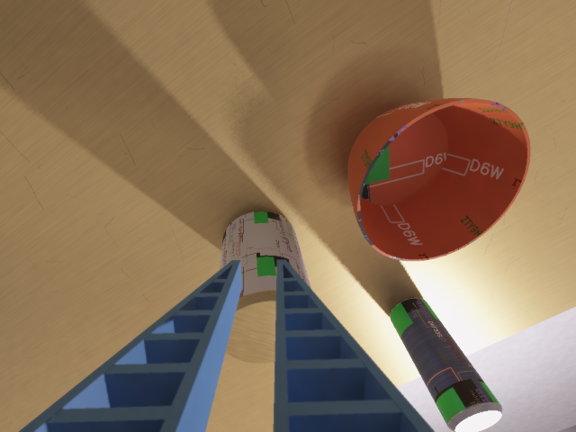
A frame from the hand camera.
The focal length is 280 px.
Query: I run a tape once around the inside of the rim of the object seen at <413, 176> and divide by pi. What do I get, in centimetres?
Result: 12.2 centimetres
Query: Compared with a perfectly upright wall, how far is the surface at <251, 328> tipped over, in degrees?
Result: 90°
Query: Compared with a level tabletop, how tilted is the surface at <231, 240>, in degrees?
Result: 90°
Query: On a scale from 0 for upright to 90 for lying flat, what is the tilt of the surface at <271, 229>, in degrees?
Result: 0°
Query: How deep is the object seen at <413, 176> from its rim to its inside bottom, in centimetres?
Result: 6.6 centimetres
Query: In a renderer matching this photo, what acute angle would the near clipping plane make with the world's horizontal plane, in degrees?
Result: 32°
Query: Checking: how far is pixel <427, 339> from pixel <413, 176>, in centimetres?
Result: 18.4 centimetres
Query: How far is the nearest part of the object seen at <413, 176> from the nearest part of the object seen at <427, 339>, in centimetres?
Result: 13.1 centimetres
